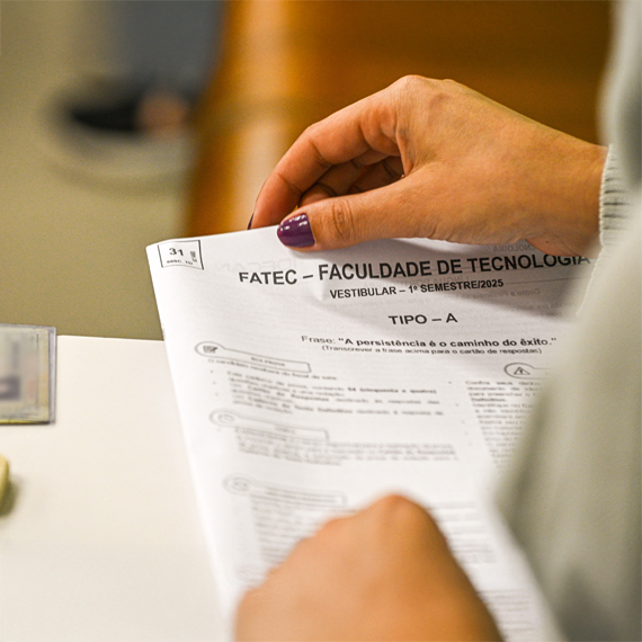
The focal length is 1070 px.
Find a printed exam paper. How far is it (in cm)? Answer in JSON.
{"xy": [357, 391], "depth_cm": 45.7}
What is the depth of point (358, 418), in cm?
44.3
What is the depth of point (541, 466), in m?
0.347
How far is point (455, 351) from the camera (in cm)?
48.5
